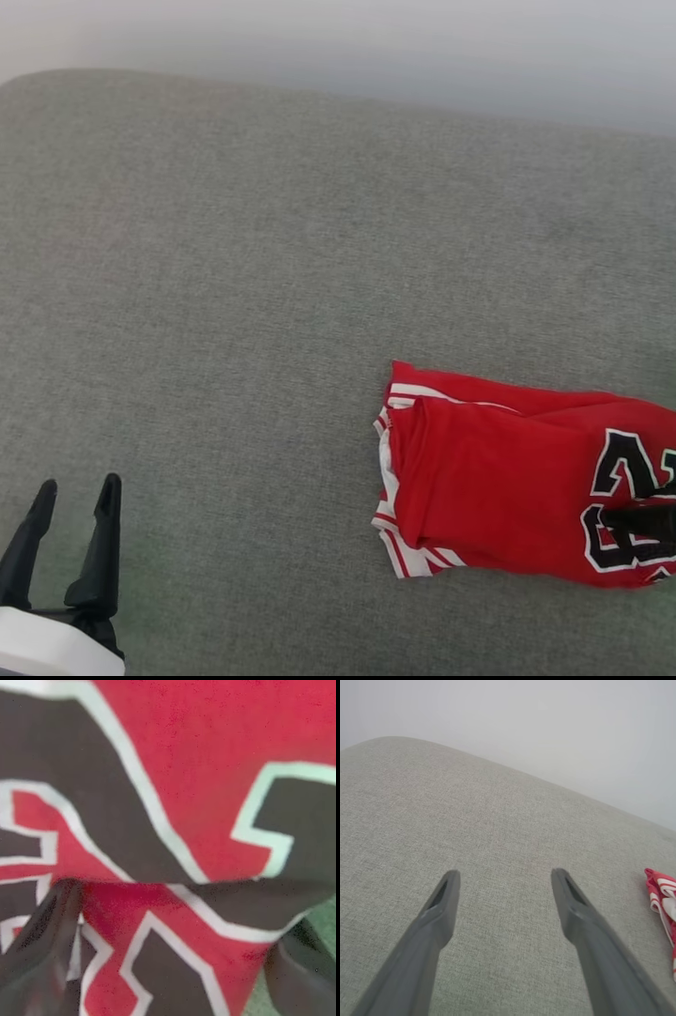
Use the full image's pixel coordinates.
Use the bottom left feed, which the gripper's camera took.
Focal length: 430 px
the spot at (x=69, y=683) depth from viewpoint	2.3 inches.
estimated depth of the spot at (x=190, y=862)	2.8 inches.
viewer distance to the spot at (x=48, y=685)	2.3 inches.
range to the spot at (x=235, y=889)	3.1 inches.
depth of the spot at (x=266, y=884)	3.0 inches.
